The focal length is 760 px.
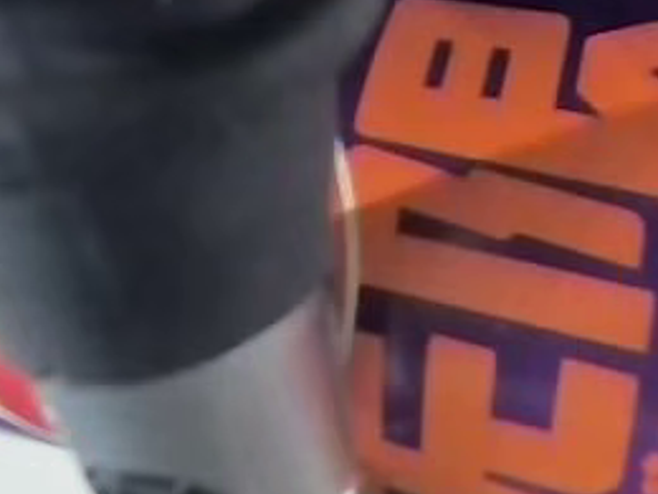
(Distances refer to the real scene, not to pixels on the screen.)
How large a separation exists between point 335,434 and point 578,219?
0.110 ft

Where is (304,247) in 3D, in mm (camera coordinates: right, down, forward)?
(-2, 0, 64)

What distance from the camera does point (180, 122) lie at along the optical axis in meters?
0.053

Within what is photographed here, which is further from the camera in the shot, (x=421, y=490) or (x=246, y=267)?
(x=421, y=490)

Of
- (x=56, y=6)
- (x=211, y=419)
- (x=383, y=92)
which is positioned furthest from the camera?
(x=383, y=92)

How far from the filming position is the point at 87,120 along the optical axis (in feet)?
0.167

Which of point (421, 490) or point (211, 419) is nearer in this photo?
point (211, 419)

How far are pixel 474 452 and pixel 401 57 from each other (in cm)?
4.7

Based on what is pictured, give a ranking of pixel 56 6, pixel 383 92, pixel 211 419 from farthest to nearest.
pixel 383 92 > pixel 211 419 > pixel 56 6

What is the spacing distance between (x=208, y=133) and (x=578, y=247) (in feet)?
0.147

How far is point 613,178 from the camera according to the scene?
80 millimetres

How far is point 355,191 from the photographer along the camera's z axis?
0.284 ft

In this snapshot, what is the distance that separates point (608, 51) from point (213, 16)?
0.053 m

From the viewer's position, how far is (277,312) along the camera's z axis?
0.213 ft

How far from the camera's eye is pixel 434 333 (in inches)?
3.39

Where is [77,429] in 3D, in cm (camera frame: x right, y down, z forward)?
(-2.2, 1.5, 7.1)

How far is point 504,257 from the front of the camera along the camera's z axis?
83mm

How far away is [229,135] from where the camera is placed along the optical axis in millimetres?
55

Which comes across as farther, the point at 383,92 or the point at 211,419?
the point at 383,92

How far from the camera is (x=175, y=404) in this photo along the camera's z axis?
0.066 meters

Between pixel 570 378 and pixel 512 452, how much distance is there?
0.011m

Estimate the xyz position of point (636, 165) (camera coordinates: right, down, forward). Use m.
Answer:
(0.033, -0.009, 0.080)
